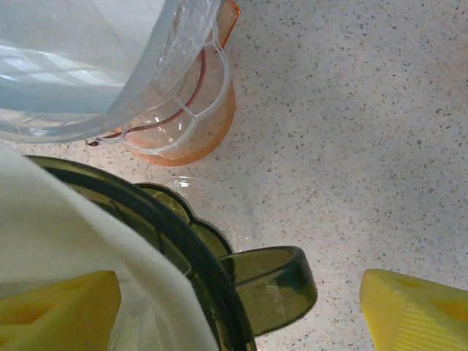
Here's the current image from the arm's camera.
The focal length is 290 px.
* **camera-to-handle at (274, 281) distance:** 7.0cm.
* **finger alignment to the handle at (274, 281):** 0.8cm to the right / 1.8cm up.
